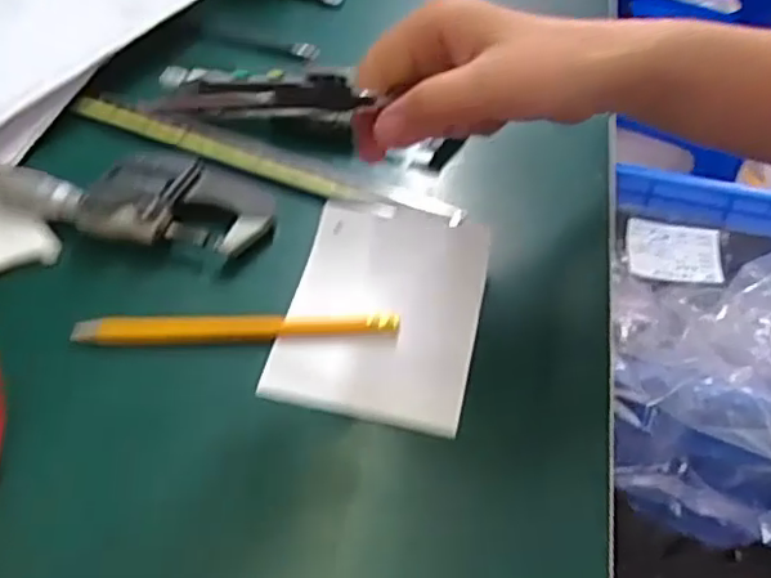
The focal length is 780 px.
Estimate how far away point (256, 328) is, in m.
0.359
